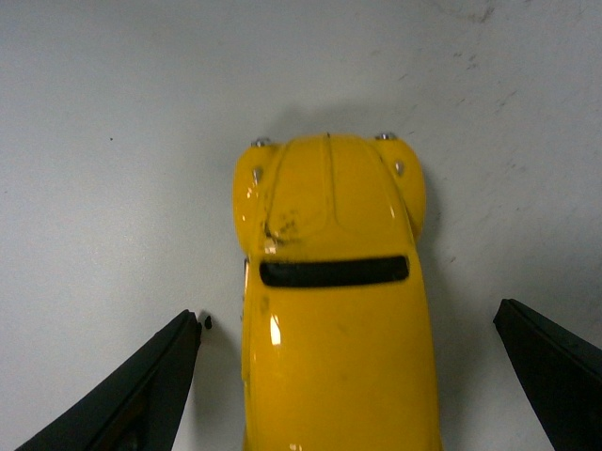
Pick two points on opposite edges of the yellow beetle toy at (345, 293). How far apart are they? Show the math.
Actual size ≈ 3.9 cm
Edges: (243, 297), (424, 290)
Apparent size = √((424 − 243)² + (297 − 290)²) = 181 px
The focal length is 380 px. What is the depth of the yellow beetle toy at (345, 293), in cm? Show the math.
Distance = focal length × actual size / apparent size = 380 × 3.9 / 181 = 8.2 cm
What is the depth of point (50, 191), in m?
0.11
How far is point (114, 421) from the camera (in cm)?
6.3
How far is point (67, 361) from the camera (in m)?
0.10
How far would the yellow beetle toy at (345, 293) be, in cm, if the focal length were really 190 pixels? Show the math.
Distance = focal length × actual size / apparent size = 190 × 3.9 / 181 = 4.1 cm
